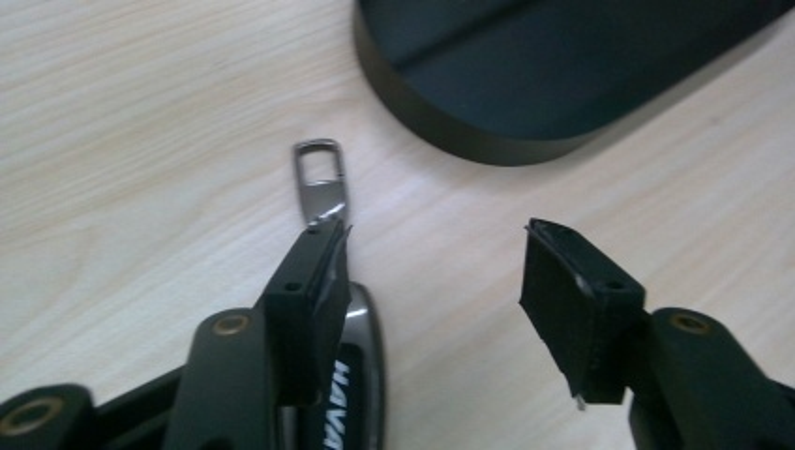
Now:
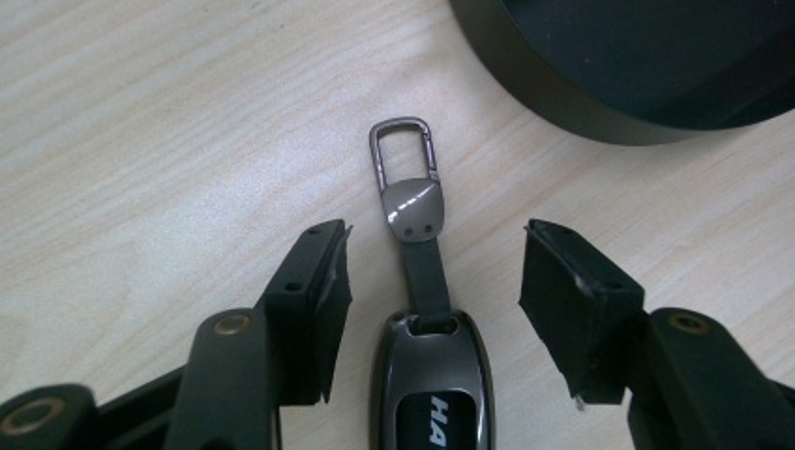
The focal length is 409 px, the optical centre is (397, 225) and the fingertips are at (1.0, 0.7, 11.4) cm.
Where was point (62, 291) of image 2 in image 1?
[23, 265]
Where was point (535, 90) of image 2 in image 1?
[428, 125]
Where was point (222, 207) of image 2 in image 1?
[170, 203]
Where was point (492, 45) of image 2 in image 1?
[393, 95]
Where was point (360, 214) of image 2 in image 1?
[281, 212]
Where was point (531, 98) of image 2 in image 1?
[424, 130]
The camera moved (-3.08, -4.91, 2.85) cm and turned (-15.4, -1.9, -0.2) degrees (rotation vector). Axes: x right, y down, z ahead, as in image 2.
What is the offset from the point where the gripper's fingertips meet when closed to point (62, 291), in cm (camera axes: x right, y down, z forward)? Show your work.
In image 1: (23, 265)
Lens distortion: small
Without the rotation = (23, 265) rotated by (15.4, 1.9, 0.2) degrees = (44, 153)
Parallax in y = 153 - 291 = -138 px
Pixels from centre = 153 - 225 = -72 px
Depth = (focal length * move down - pixels from centre * move ahead) / parallax = (409 * (-4.91) - (-72) * 2.85) / (-138) = (-2008.19 - (-205.2)) / (-138) = -1802.99 / (-138) = 13.1 cm
Right of the camera ≈ -10.9 cm
Down from the camera ≈ 2.1 cm
From the fingertips = (right, down, depth) - fingertips = (-10.9, 2.1, 13.1) - (1.0, 0.7, 11.4) = (-11.9, 1.4, 1.7) cm
Between the fingers? no
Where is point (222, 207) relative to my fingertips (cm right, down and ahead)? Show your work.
In image 1: (170, 203)
Lens distortion: small
Without the rotation = (170, 203) rotated by (15.4, 1.9, 0.2) degrees = (176, 89)
Parallax in y = 89 - 207 = -118 px
Pixels from centre = 89 - 225 = -136 px
Depth = (focal length * move down - pixels from centre * move ahead) / parallax = (409 * (-4.91) - (-136) * 2.85) / (-118) = (-2008.19 - (-387.6)) / (-118) = -1620.59 / (-118) = 13.7 cm
Right of the camera = (x - centre x) * depth / focal length = (222 - 397) * 13.7 / 409 = -5.9 cm
Down from the camera = (y - centre y) * depth / focal length = (207 - 225) * 13.7 / 409 = -0.6 cm
From the fingertips = (right, down, depth) - fingertips = (-5.9, -0.6, 13.7) - (1.0, 0.7, 11.4) = (-6.9, -1.3, 2.3) cm
Between the fingers? no
